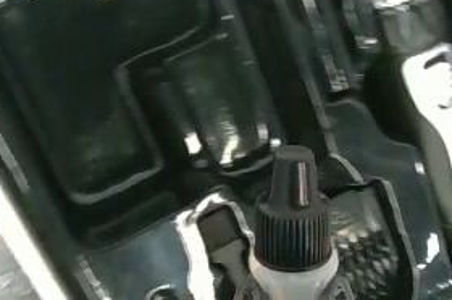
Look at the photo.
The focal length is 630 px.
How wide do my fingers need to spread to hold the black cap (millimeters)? 14
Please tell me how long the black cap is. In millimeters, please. 25
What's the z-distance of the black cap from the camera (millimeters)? 124
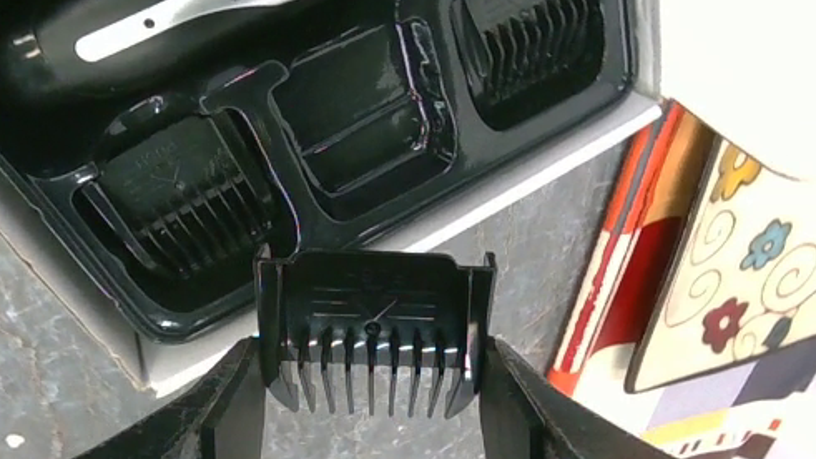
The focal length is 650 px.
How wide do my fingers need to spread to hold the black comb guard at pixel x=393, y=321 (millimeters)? 46
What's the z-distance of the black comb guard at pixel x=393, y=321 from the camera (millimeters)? 132
